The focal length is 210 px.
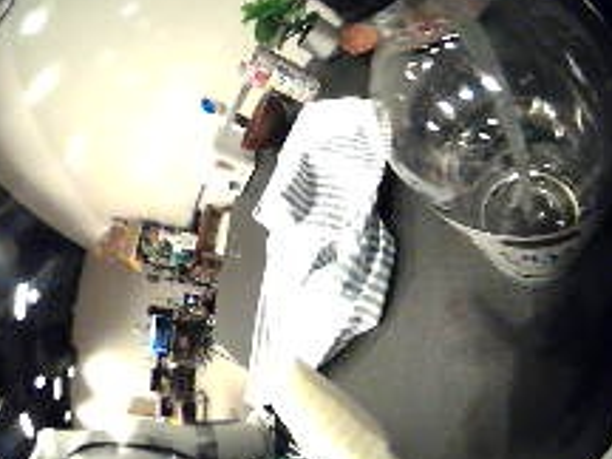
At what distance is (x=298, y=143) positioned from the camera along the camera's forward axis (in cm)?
43.9

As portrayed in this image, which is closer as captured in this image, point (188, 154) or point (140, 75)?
point (140, 75)

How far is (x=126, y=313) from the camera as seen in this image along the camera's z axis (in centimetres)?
422.3

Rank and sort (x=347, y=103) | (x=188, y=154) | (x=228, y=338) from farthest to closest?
(x=188, y=154), (x=228, y=338), (x=347, y=103)

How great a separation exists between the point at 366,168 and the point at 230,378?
3.285 metres

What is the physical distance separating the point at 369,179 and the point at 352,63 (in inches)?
13.05

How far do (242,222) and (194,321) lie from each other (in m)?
4.196

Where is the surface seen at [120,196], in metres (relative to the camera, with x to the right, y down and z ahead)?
(-1.718, -0.340, 1.553)

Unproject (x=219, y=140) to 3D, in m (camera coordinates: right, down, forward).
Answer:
(-0.312, -0.336, 0.724)

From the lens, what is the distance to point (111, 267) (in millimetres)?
4480

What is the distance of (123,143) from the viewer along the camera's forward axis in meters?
0.973

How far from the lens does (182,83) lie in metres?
0.698

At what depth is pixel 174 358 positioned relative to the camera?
3.574 meters

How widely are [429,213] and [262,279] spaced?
36.6 centimetres

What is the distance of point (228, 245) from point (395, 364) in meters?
0.766

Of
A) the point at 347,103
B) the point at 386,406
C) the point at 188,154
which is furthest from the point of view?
the point at 188,154

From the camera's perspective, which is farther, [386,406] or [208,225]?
[208,225]

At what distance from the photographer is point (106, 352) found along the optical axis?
3.461 meters

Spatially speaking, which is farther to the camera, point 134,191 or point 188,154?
point 134,191

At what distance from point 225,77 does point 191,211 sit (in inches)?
54.90

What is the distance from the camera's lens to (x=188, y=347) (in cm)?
366.9

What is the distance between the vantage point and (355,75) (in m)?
0.348

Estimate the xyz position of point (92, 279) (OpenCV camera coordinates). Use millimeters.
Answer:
(-5887, 1292, 4045)
